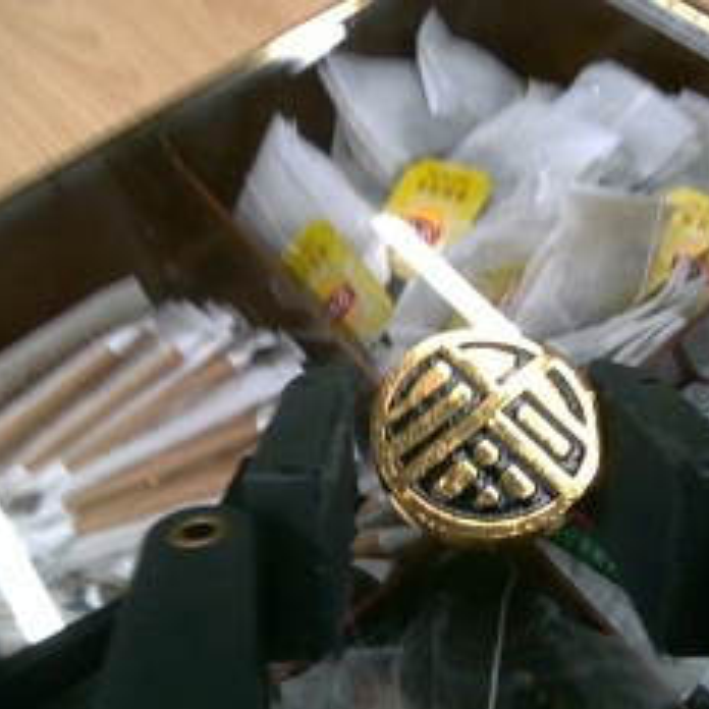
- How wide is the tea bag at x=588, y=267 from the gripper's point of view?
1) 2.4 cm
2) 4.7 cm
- 1)
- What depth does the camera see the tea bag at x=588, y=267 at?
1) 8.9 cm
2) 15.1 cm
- 2)
